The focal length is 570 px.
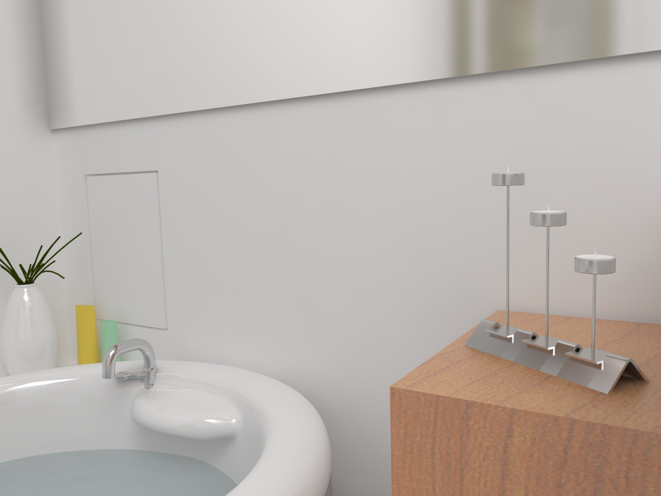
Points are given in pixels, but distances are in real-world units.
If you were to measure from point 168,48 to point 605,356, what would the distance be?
3.09 feet

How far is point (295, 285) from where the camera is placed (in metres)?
1.01

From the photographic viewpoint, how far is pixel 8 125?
125cm

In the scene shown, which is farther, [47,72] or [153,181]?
[47,72]

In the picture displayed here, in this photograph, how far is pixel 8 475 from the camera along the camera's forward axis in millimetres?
945

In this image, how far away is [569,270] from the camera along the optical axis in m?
0.77

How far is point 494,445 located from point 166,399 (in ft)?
2.20

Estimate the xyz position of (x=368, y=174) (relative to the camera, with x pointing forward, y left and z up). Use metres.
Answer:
(0.91, -0.06, 0.12)

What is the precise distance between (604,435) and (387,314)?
507mm

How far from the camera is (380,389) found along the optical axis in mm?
945

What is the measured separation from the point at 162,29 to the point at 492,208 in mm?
725

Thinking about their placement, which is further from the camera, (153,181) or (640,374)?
(153,181)

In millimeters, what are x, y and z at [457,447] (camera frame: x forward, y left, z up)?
(495, -110, -172)

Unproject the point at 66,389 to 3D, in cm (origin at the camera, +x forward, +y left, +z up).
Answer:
(104, 48, -26)

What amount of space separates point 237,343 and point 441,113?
0.57 m

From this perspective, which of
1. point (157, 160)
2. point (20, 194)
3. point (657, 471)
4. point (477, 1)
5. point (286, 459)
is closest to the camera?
point (657, 471)

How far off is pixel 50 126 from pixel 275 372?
80cm

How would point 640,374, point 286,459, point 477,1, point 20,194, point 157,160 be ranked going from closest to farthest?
point 640,374 < point 286,459 < point 477,1 < point 157,160 < point 20,194

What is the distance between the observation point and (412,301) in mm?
898

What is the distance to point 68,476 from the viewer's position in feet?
3.09

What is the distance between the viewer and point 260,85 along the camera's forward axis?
100cm

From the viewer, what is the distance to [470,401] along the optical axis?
1.59 feet
